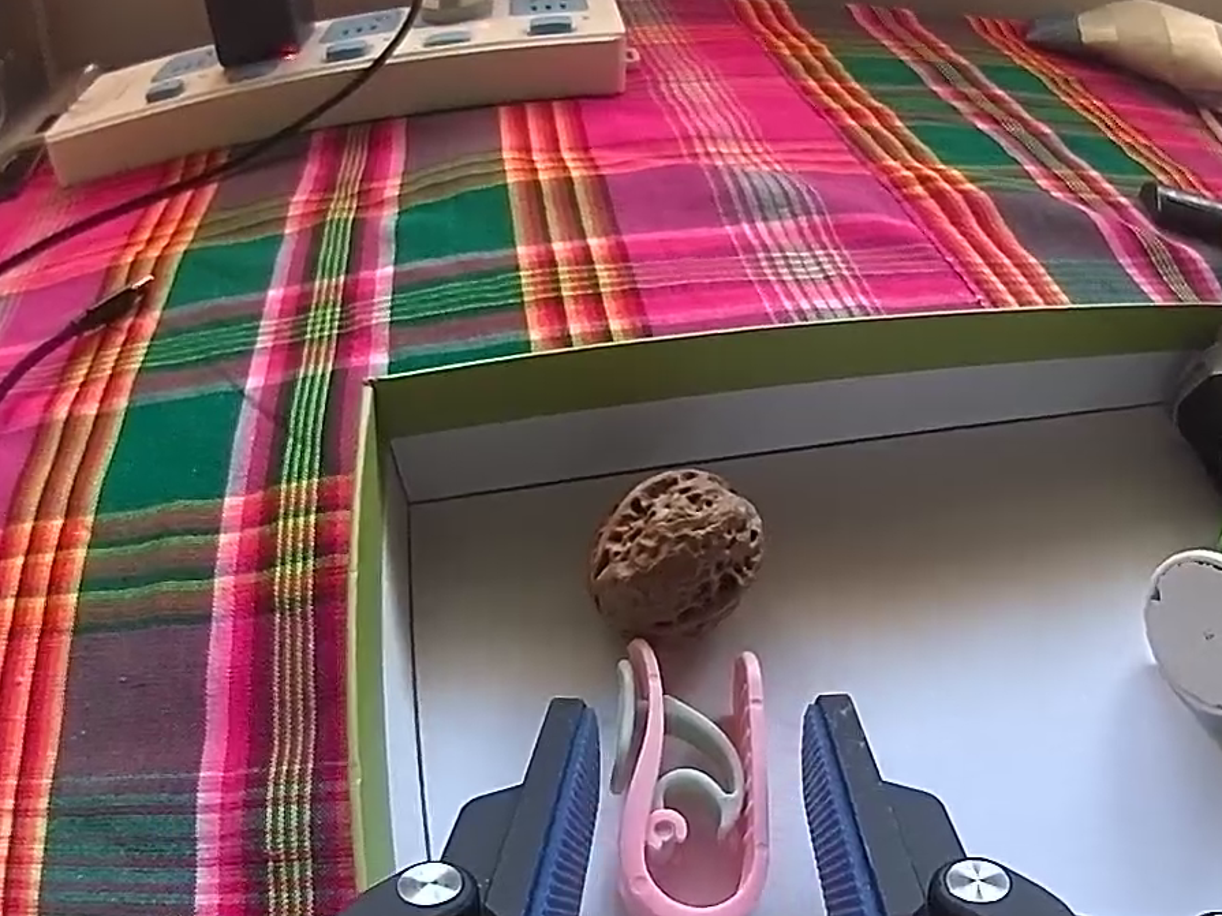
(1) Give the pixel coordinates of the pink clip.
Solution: (698, 808)
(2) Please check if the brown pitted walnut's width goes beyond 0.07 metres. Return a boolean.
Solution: False
